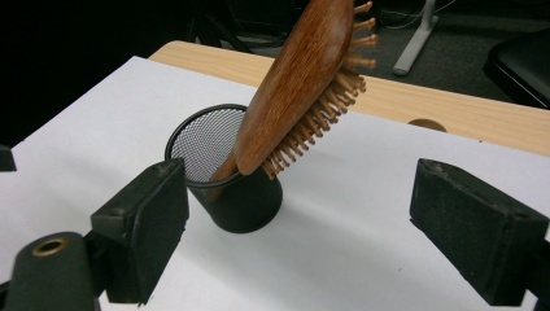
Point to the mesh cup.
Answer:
(248, 205)

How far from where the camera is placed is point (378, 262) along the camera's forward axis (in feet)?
0.809

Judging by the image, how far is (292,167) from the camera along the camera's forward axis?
0.326 metres

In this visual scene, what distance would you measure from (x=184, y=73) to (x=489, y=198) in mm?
502

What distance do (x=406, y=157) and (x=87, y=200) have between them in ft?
1.272

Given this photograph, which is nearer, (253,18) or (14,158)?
(14,158)

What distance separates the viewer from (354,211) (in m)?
0.279

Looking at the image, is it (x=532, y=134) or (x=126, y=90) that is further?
(x=126, y=90)

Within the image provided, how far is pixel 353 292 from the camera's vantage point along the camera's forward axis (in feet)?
0.774

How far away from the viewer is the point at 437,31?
1.452 meters

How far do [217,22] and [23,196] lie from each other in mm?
1340

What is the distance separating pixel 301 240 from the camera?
27.2cm

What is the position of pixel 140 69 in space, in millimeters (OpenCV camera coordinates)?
(-254, -162, 532)

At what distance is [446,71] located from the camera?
1264mm

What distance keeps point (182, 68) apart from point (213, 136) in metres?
0.330

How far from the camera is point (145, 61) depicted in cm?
54.7

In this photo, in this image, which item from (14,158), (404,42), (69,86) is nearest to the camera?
(14,158)

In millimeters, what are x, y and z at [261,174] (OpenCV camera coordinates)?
(-11, 16, 236)

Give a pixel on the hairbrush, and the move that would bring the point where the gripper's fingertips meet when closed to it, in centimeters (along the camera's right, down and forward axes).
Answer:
(298, 83), offset (0.2, -3.9, 1.8)
